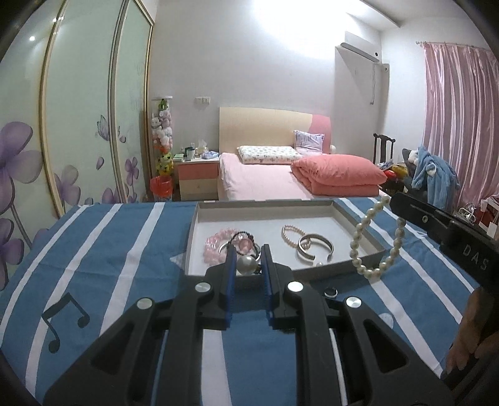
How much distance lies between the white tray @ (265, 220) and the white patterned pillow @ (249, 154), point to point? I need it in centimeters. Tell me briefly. Straight line: 158.3cm.
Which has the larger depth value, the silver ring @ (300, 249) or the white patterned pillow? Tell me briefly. It's the white patterned pillow.
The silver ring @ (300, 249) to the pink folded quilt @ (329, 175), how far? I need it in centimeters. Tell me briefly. Roughly 108.0cm in a straight line.
